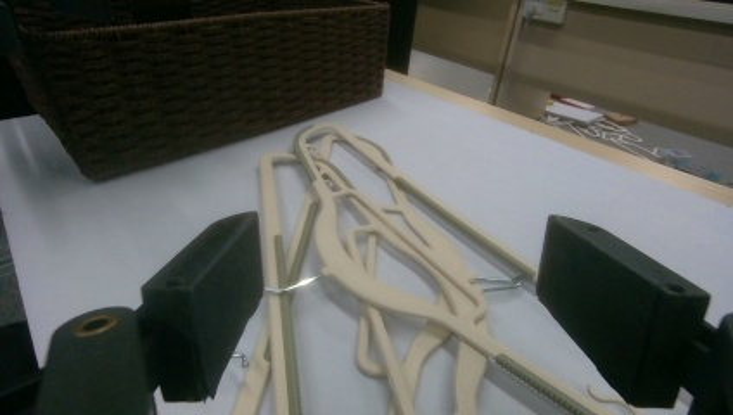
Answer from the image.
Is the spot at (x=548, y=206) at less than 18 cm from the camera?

No

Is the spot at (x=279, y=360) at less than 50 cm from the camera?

Yes

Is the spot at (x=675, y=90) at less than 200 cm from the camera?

Yes

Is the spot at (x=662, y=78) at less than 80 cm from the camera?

No

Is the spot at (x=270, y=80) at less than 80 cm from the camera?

Yes

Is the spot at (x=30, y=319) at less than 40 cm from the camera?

Yes

